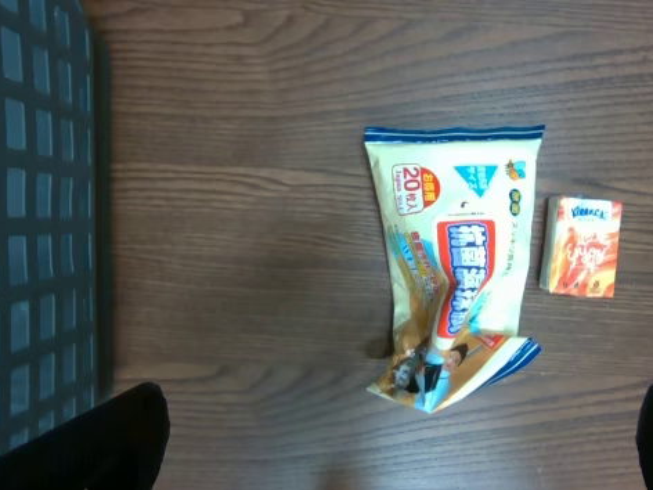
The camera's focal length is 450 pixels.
A person stands across from the camera looking straight at it. To that person, is the snack pouch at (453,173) on the right or left side of the orange packet at (578,270)?
Answer:
Right.
For a person standing where the camera is and facing the same way, which hand, left or right, is nearer to the snack pouch?
Answer:
Right.
I want a half-size crop that excludes the orange packet at (578,270). Which half do I discard, right or left?
Answer:
Right.
